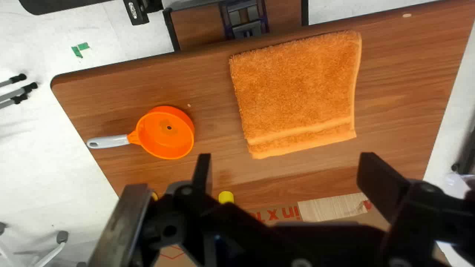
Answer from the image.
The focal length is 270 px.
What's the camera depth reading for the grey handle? Approximately 0.451 m
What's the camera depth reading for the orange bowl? Approximately 0.461 m
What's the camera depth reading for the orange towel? Approximately 0.408 m
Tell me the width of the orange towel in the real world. Approximately 0.180 m
